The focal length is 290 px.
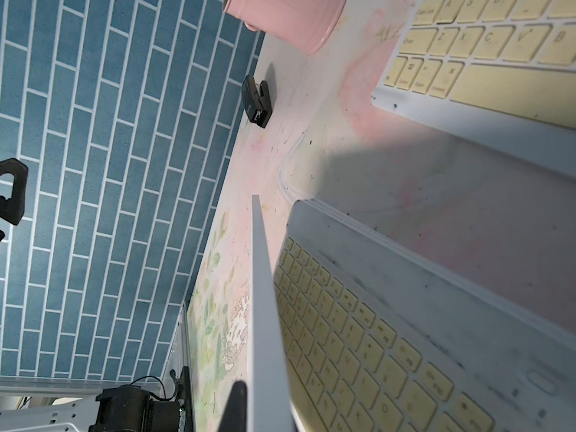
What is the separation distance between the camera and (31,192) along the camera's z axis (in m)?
0.565

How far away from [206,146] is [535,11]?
61.0cm

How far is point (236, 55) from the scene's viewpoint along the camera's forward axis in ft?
2.126

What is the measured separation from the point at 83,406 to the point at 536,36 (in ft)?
2.063

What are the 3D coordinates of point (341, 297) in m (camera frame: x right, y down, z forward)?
(0.035, 0.053, 0.208)

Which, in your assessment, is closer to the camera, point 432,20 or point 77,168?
point 432,20

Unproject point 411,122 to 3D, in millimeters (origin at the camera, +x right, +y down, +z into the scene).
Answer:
(81, -58, 212)

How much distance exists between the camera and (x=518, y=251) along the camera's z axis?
0.466ft

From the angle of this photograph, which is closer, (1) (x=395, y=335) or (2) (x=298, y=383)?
(1) (x=395, y=335)

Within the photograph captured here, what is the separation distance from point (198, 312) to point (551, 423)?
0.597m

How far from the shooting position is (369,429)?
16.5 cm

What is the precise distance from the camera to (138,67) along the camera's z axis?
0.580 metres

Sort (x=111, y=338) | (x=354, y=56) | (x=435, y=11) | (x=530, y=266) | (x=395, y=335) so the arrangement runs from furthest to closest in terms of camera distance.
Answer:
(x=111, y=338) → (x=354, y=56) → (x=435, y=11) → (x=395, y=335) → (x=530, y=266)

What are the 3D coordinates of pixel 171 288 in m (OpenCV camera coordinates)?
(-0.318, 0.185, 0.752)

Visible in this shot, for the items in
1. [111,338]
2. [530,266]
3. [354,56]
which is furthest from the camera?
[111,338]

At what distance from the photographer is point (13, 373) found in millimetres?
656

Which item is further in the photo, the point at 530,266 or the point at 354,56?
the point at 354,56

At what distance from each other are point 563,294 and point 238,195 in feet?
1.508

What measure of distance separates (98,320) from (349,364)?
0.761m

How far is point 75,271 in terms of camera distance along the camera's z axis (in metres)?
0.645

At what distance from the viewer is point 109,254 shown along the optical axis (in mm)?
664

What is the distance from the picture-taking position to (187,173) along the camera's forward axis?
679mm
